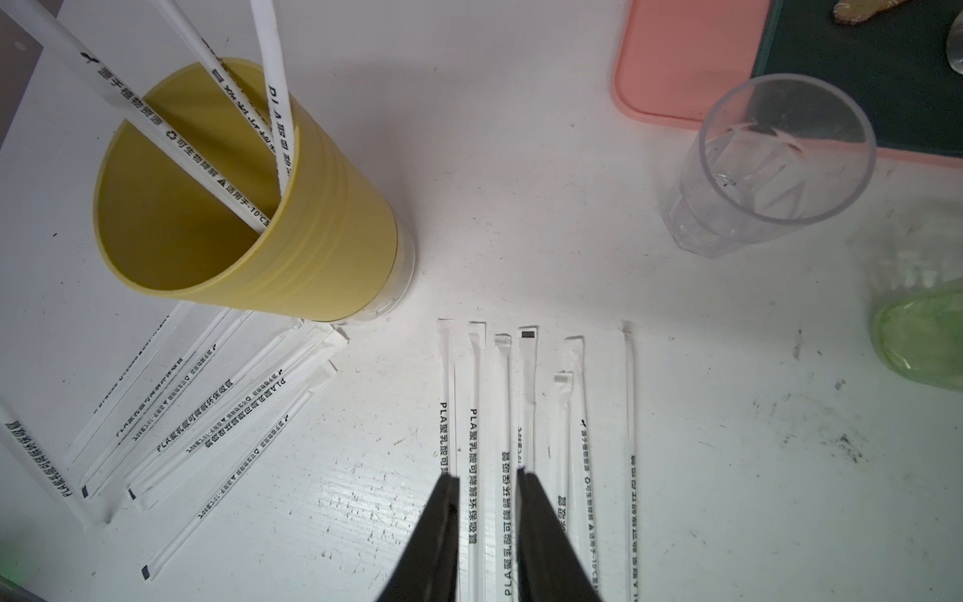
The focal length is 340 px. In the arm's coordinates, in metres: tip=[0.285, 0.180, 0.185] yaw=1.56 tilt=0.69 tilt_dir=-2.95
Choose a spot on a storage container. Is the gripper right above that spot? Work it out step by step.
Storage container: pixel (322, 244)
Spot straight below the gripper: (520, 418)
Gap right in the picture: about -0.095 m
Gap up in the picture: about 0.091 m
Picture right, in the arm's axes = (cos(yaw), sin(yaw)) = (cos(1.56), sin(1.56)) = (0.011, 1.000)
Picture up, in the arm's axes = (-sin(yaw), cos(yaw)) = (-1.000, 0.011)
Move = gap right * picture right + gap up * picture up = -0.095 * (0.011, 1.000) + 0.091 * (-1.000, 0.011) = (-0.092, -0.094) m
New position = tip + move = (0.285, 0.180) + (-0.092, -0.094) = (0.193, 0.086) m
Length of the move = sqrt((-0.092)^2 + (-0.094)^2) = 0.132 m
Lined up (within 0.02 m)? 0.132 >= 0.02, so no
